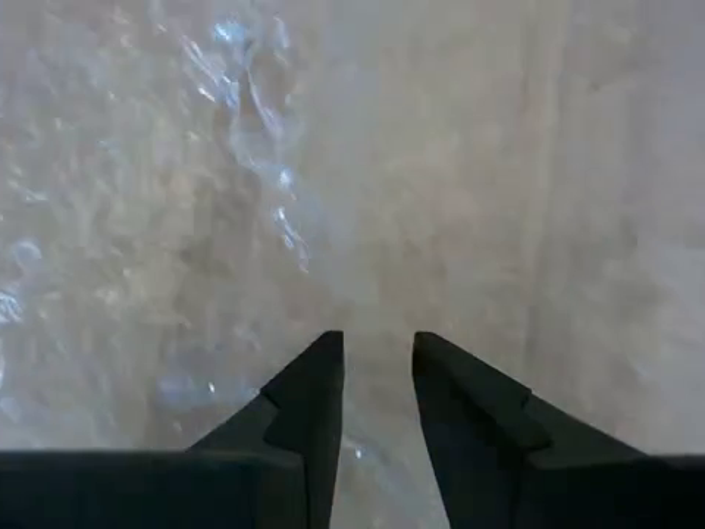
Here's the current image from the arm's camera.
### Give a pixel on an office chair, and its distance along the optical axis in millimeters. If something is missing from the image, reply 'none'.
none

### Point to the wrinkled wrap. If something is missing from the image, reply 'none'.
(82,221)

